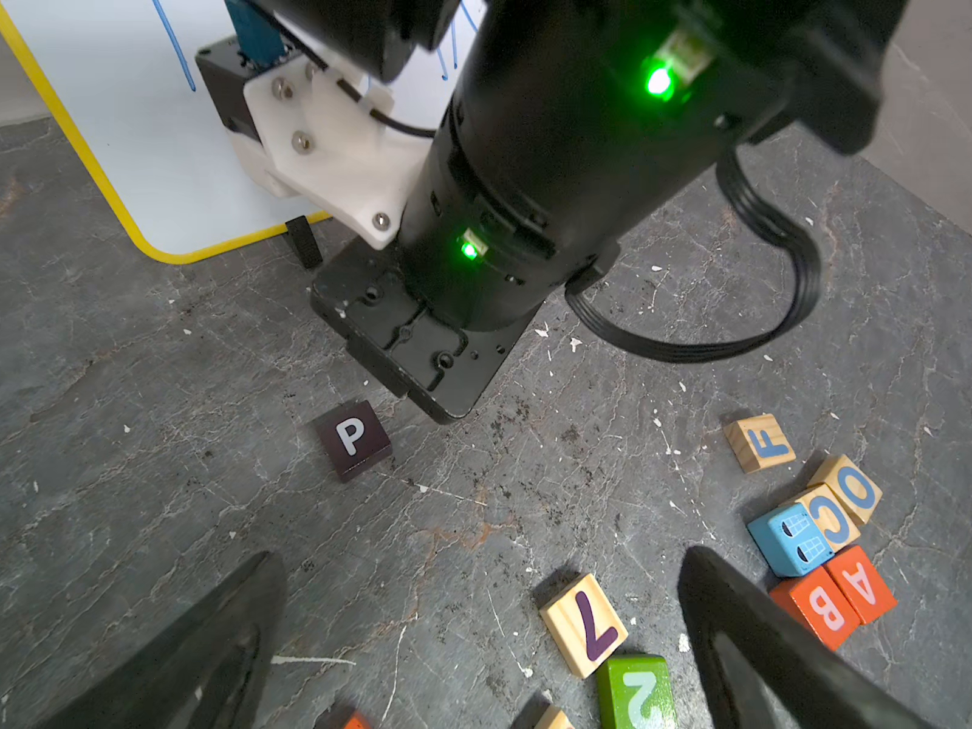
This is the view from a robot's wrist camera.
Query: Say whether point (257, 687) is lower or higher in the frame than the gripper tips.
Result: lower
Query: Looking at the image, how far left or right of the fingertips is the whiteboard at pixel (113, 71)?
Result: left: 0.17 m
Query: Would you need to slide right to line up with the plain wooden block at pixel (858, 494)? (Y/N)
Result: Y
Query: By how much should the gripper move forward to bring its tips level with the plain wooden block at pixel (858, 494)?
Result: approximately 0.12 m
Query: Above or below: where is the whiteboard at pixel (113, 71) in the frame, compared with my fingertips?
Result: above
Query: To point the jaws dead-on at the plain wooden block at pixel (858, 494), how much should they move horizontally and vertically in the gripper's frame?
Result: right: 0.23 m / down: 0.10 m
